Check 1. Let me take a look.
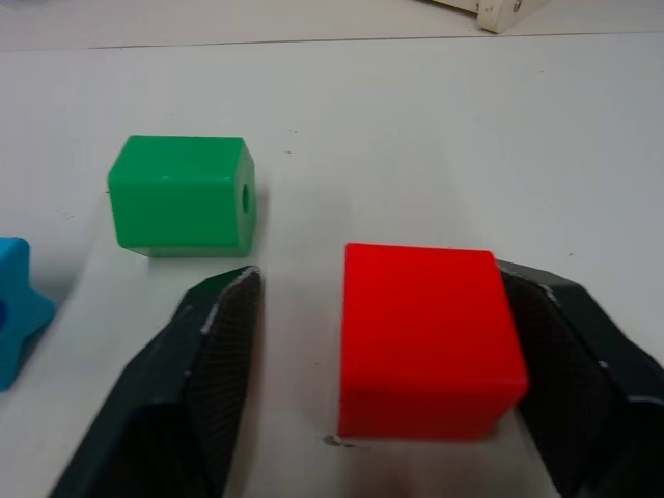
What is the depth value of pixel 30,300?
Roughly 9.4 cm.
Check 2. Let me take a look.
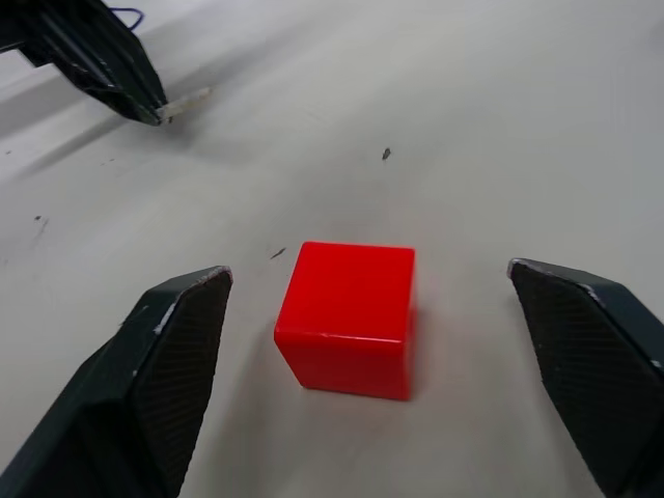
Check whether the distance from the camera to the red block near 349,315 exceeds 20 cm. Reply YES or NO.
NO.
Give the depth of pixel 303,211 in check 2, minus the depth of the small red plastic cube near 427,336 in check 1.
8.7 cm.
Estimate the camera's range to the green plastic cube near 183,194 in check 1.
Roughly 9.5 cm.
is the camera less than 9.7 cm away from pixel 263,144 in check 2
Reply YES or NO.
NO.
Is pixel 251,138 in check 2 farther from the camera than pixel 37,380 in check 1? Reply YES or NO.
YES.
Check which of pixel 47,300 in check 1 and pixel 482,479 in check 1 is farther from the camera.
Pixel 47,300 in check 1.
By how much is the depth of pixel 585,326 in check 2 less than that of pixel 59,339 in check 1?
2.9 cm.
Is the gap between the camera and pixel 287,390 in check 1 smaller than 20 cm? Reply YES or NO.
YES.
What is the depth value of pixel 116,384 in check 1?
Roughly 6.3 cm.
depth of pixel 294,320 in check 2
Roughly 9.2 cm.
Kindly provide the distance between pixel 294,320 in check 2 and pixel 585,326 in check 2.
Roughly 5.7 cm.
